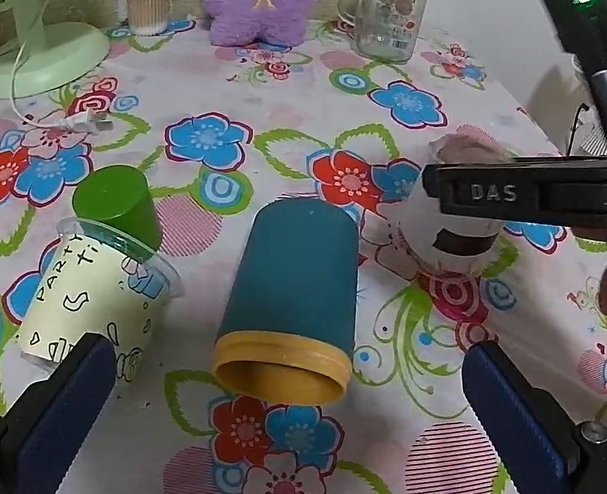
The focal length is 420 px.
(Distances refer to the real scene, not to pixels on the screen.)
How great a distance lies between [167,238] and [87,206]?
6.3cm

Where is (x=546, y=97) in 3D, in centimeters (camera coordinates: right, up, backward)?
(54.2, 31.8, -76.9)

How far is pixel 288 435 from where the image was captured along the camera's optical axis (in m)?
0.205

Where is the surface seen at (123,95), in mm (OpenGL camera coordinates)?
(-182, 151, -375)

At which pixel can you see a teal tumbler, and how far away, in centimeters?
(293, 290), 19.6 centimeters

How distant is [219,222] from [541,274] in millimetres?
250

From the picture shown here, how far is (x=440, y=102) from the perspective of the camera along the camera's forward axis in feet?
1.413

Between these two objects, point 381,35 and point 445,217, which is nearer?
point 445,217

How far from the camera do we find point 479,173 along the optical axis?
0.486 ft

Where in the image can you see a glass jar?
(394,5)

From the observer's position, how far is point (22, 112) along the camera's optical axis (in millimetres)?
345

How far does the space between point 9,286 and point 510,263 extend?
36.2 cm

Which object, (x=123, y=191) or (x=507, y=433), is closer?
(x=507, y=433)

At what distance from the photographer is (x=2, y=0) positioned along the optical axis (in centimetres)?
26.5

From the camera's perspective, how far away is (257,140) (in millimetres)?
349

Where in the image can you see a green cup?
(117, 202)

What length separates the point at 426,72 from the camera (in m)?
0.479

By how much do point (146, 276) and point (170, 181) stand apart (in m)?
0.135

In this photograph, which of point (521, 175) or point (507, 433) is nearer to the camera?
point (507, 433)

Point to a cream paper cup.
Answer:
[93, 300]

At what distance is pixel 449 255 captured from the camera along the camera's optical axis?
0.247 m
